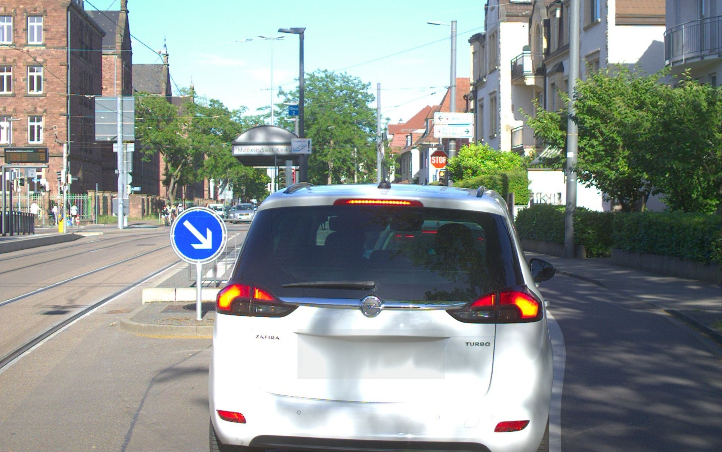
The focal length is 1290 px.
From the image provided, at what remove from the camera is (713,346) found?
48.3 ft

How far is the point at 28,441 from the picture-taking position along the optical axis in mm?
8290

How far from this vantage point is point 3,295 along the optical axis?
2106 cm

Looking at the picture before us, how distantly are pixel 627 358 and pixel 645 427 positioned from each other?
161 inches

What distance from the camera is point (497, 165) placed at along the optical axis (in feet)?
187

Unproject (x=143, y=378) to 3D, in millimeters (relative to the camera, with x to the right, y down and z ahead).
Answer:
(-1886, 1368, 11298)

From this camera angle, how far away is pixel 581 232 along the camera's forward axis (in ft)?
113

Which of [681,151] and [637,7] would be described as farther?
[637,7]

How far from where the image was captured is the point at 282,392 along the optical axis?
6.34 meters

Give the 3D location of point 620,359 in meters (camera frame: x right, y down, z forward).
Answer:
(2.69, 1.41, 13.22)

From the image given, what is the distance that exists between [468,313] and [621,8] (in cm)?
4508

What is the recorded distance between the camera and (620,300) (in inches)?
828

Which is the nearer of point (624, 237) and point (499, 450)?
point (499, 450)

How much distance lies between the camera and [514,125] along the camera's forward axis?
66845 millimetres

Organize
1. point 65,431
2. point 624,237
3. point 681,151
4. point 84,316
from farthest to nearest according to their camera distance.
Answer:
1. point 624,237
2. point 681,151
3. point 84,316
4. point 65,431

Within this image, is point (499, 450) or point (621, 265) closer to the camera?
point (499, 450)

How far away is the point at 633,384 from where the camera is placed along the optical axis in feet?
37.9

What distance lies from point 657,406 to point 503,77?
60399 mm

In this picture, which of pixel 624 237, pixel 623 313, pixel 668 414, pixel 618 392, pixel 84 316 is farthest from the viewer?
pixel 624 237

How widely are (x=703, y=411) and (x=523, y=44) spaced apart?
190 feet

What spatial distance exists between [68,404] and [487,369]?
4598mm

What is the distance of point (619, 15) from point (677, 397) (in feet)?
133

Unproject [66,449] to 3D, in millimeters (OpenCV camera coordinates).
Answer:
(-1819, 1409, 8034)
